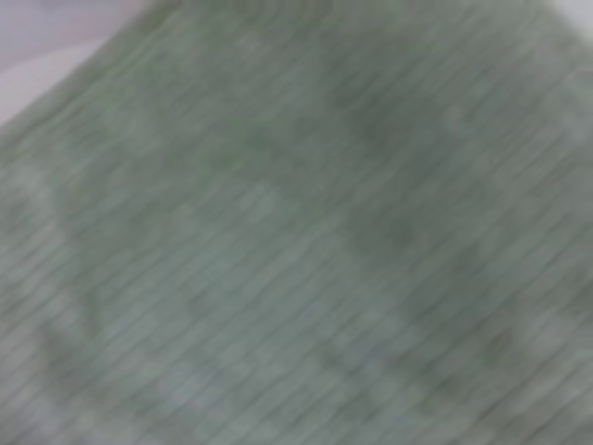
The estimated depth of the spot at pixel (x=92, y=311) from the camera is 261 millimeters.
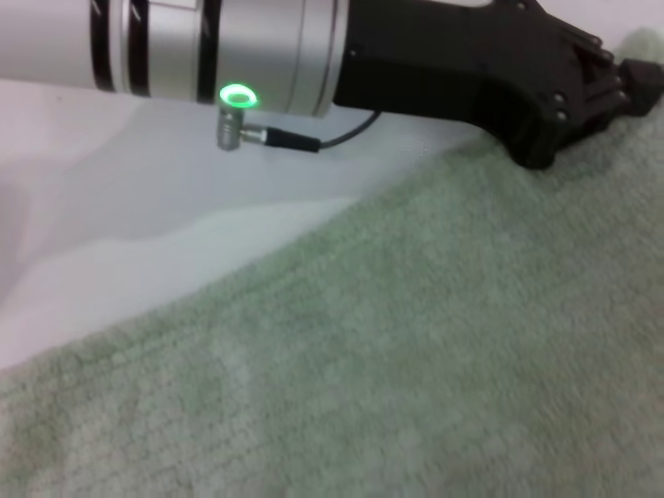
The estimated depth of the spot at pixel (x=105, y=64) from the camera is 212 millimeters.
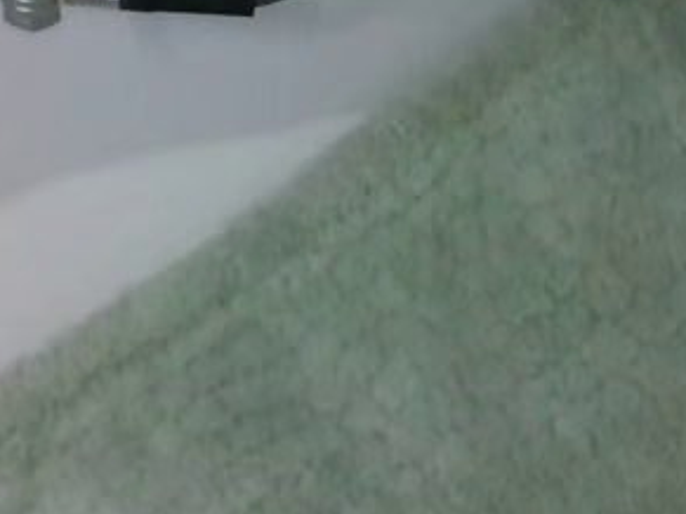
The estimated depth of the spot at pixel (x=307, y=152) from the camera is 276 millimeters.
